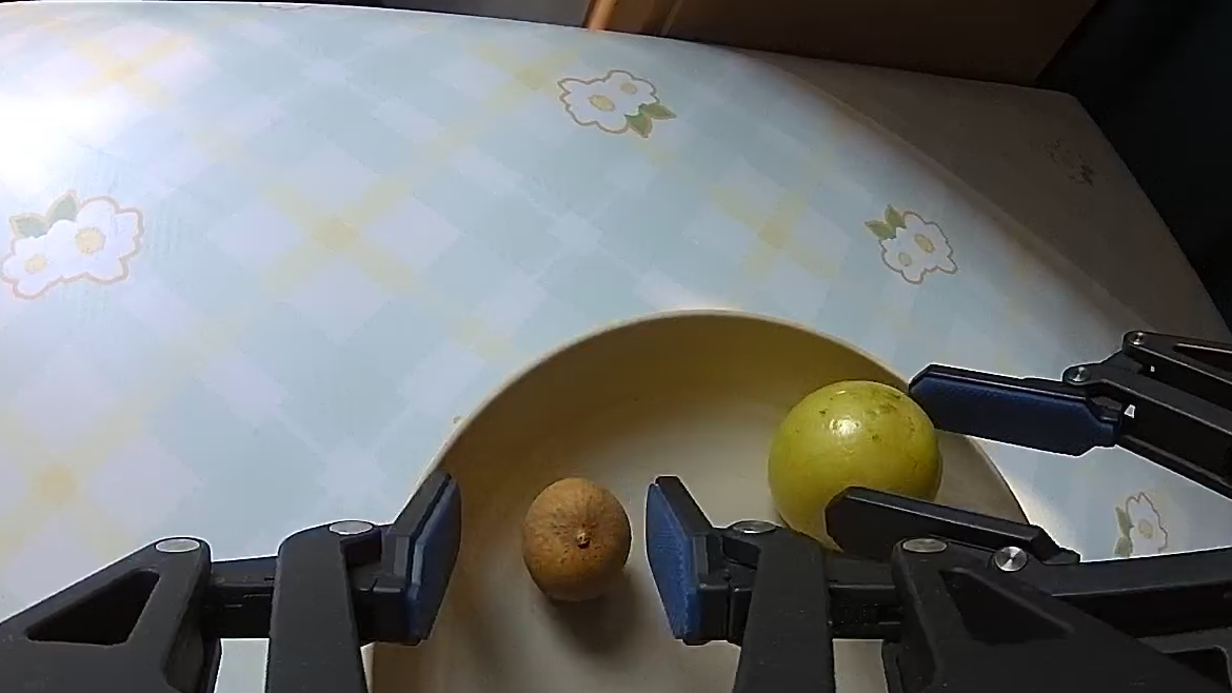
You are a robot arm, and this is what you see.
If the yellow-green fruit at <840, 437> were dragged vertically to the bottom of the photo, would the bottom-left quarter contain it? no
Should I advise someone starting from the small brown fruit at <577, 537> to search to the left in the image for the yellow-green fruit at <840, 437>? no
